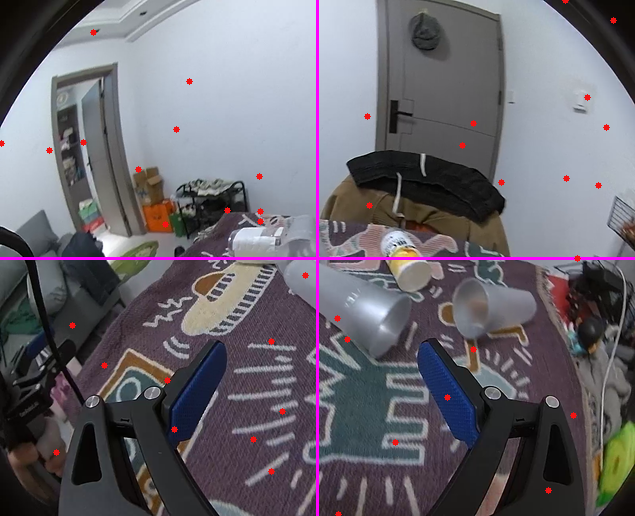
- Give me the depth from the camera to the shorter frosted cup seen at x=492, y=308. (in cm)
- The camera depth at the shorter frosted cup seen at x=492, y=308 is 26.6cm.
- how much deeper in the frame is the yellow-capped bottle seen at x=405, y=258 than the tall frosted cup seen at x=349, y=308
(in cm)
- Depth-wise, the yellow-capped bottle seen at x=405, y=258 exceeds the tall frosted cup seen at x=349, y=308 by 8.5cm.
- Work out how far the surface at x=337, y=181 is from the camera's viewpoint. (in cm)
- The depth of the surface at x=337, y=181 is 173.3cm.
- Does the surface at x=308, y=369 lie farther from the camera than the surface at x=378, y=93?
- No.
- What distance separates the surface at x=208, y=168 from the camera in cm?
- In camera coordinates, the surface at x=208, y=168 has a depth of 186.8cm.
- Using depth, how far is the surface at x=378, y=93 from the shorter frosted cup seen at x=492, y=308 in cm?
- The 3D distance between the surface at x=378, y=93 and the shorter frosted cup seen at x=492, y=308 comes to 158.0cm.
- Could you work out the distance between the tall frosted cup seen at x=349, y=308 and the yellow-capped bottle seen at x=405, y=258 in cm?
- The real-world distance between the tall frosted cup seen at x=349, y=308 and the yellow-capped bottle seen at x=405, y=258 is approximately 14.9cm.
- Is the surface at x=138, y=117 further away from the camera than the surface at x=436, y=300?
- Yes.
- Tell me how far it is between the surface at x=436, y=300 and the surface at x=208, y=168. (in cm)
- Between the surface at x=436, y=300 and the surface at x=208, y=168, the distance is 214.1cm.
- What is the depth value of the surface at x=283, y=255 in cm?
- The camera is separated from the surface at x=283, y=255 by 39.6cm.
